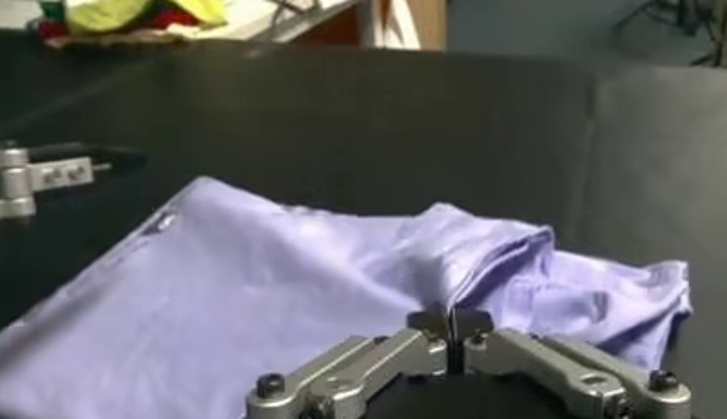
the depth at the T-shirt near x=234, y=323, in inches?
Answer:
10.9 in.
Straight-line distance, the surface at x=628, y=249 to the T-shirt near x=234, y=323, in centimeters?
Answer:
22.0 cm.
